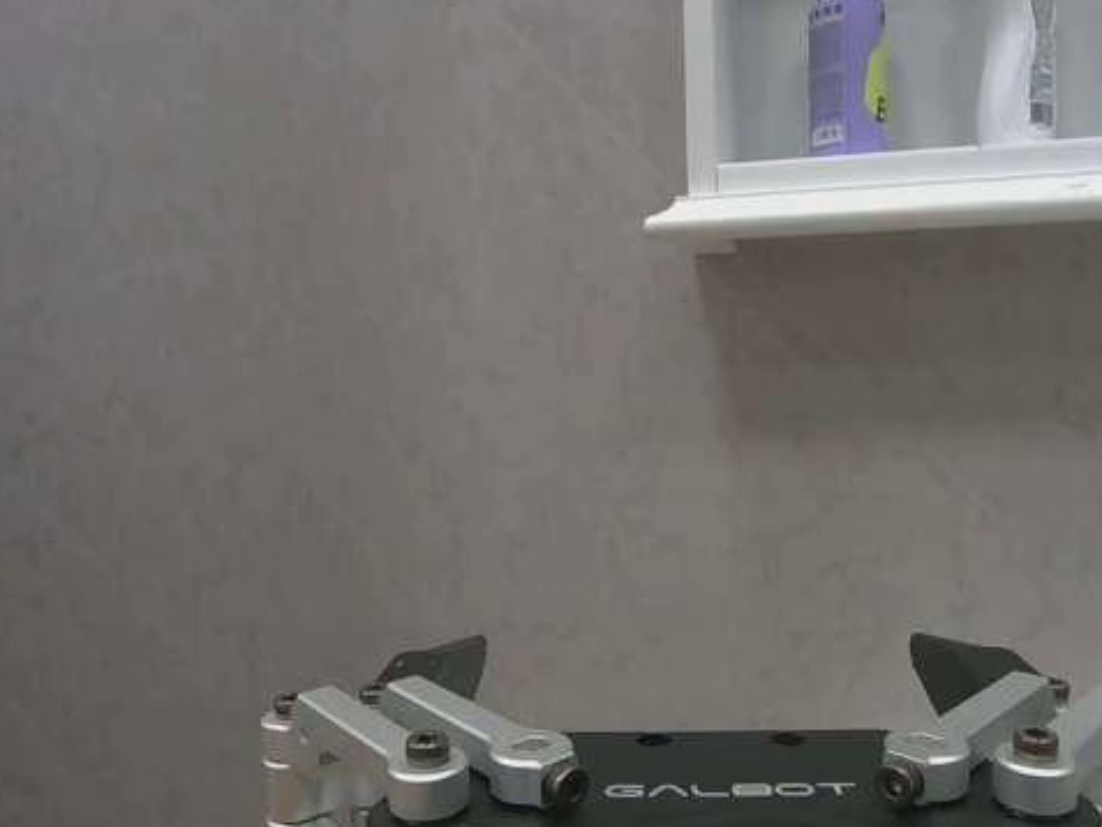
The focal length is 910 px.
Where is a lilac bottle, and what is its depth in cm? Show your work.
Position in the image: (851, 51)
Edge pixels: (807, 50), (876, 48)
Apparent size = √((876 - 807)² + (50 - 48)²) = 69 px
Physical size ≈ 3.4 cm
Depth = focal length · physical size / apparent size = 910 · 3.4 / 69 = 44.8 cm
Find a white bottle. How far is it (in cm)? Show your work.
Position in the image: (1017, 21)
Edge pixels: (987, 15), (1052, 15)
Apparent size = 1052 - 987 = 65 px
Physical size ≈ 3.0 cm
Depth = focal length · physical size / apparent size = 910 · 3.0 / 65 = 42.0 cm
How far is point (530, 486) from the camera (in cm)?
62.6
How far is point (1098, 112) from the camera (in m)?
0.49
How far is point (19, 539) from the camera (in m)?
0.69
